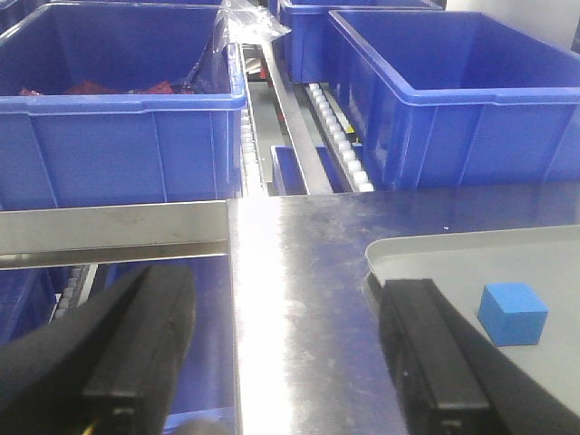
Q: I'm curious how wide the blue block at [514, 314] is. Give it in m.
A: Just about 0.053 meters.
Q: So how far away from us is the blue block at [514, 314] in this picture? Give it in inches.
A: Its depth is about 13.6 inches.
